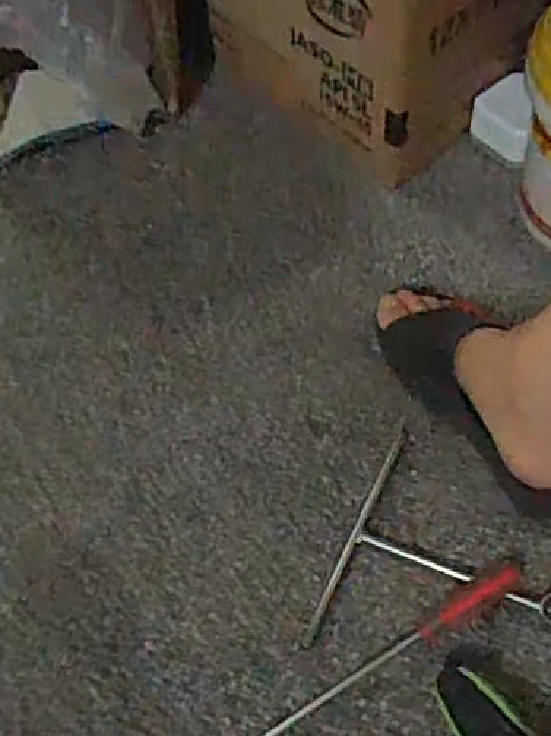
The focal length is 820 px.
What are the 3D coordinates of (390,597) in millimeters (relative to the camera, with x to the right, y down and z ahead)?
(86, 171, 585)

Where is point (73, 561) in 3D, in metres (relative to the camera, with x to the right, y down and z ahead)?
(-0.149, 0.148, 0.629)

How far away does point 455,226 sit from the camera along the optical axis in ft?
2.537

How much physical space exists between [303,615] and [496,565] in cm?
15.0

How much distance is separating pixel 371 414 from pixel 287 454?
78 millimetres

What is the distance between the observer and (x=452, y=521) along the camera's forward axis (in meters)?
0.615

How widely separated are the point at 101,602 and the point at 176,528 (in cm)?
7.5

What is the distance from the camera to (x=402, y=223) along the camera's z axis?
77.1 centimetres

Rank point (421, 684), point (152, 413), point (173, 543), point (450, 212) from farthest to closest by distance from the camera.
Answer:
point (450, 212), point (152, 413), point (173, 543), point (421, 684)

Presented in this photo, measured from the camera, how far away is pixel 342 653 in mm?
569

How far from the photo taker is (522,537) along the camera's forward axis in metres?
0.601

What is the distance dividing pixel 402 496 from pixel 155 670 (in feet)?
0.735

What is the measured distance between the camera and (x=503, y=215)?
0.777 metres

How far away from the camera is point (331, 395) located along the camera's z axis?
0.688m

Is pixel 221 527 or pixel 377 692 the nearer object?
pixel 377 692

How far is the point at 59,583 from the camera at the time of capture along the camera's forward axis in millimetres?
620

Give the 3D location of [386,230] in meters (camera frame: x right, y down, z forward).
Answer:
(0.106, -0.124, 0.765)

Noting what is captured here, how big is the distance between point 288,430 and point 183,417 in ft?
0.286

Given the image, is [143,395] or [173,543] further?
[143,395]

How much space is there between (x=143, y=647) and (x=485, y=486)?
0.286 m

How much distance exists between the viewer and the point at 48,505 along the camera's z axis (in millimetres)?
657

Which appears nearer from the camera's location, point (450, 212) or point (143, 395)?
point (143, 395)

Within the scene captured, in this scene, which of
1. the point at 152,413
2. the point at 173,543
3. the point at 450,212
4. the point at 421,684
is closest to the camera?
the point at 421,684
